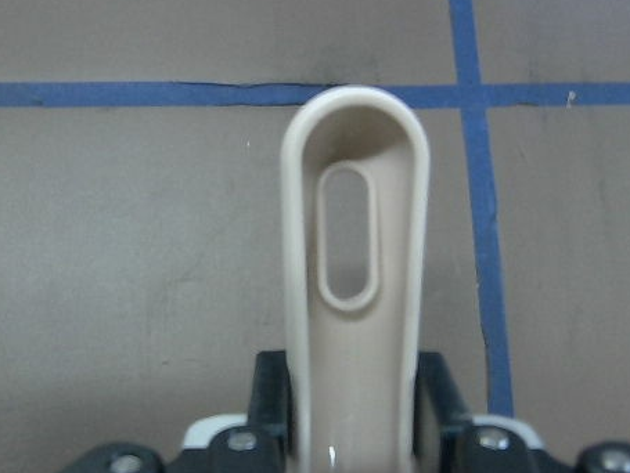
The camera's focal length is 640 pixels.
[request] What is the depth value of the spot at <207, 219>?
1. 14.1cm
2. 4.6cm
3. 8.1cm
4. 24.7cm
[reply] 4
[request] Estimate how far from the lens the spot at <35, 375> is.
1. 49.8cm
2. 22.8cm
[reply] 2
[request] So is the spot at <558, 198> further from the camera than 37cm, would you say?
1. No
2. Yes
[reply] 1
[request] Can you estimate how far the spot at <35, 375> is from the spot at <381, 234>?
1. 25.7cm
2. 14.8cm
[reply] 2
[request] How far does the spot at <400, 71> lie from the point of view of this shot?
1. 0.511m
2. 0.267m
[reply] 2
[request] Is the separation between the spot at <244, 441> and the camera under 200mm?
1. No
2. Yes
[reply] 2
